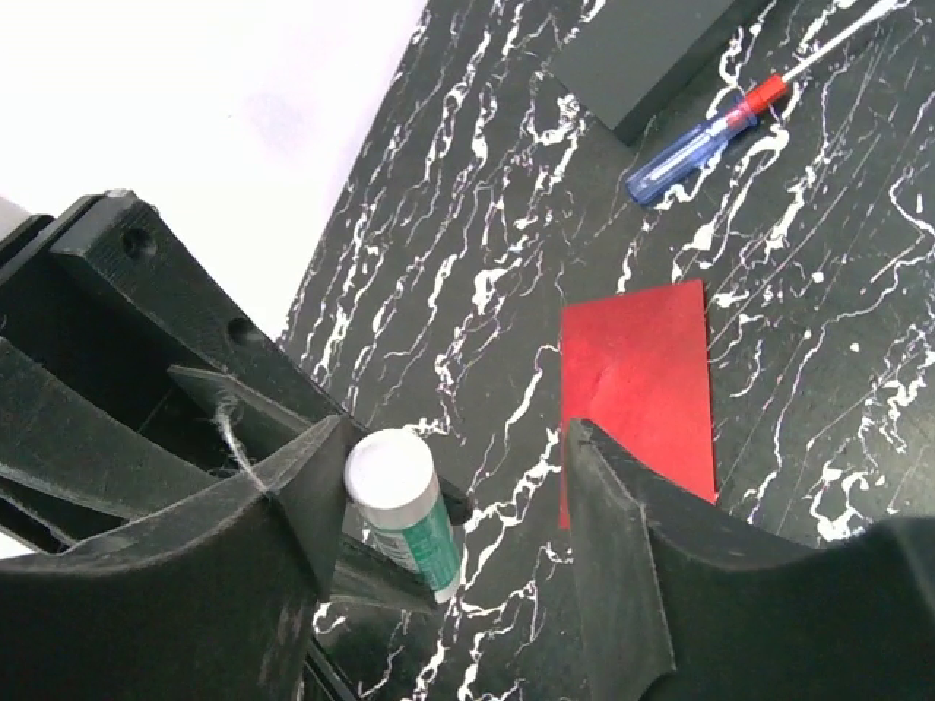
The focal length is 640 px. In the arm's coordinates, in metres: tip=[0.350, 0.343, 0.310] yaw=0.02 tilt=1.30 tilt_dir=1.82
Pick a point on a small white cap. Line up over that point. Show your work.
Small white cap: at (390, 470)
Where the gripper would land: (781, 516)
Gap right in the image ≈ -0.004 m
Gap up in the image ≈ -0.011 m (measured in the arm's xy plane; from this camera angle, the point appears above the landing spot)
Image right, in the arm's axes = (cos(yaw), sin(yaw)) = (cos(0.02), sin(0.02)) = (1.000, 0.020)
Image up, in the arm's axes = (-sin(yaw), cos(yaw)) = (-0.020, 1.000)
Move = gap right · image right + gap up · image up = -0.004 · (1.000, 0.020) + (-0.011) · (-0.020, 1.000) = (-0.004, -0.011) m
Goal = tip + move = (0.350, 0.343) + (-0.004, -0.011) = (0.346, 0.332) m
Length of the move = √((-0.004)² + (-0.011)²) = 0.012 m
Already lined up (within 0.02 m)? 0.012 < 0.02, so yes
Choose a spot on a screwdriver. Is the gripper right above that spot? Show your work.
Screwdriver: at (704, 139)
Where the gripper would land: (781, 516)
Gap right in the image ≈ -0.004 m
Gap up in the image ≈ 0.249 m
Image right, in the arm's axes = (cos(yaw), sin(yaw)) = (cos(0.02), sin(0.02)) = (1.000, 0.020)
Image up, in the arm's axes = (-sin(yaw), cos(yaw)) = (-0.020, 1.000)
Move = gap right · image right + gap up · image up = -0.004 · (1.000, 0.020) + 0.249 · (-0.020, 1.000) = (-0.009, 0.249) m
Goal = tip + move = (0.350, 0.343) + (-0.009, 0.249) = (0.341, 0.592) m
Length of the move = √((-0.009)² + 0.249²) = 0.249 m
Lined up (within 0.02 m)? 0.249 ≥ 0.02, so no
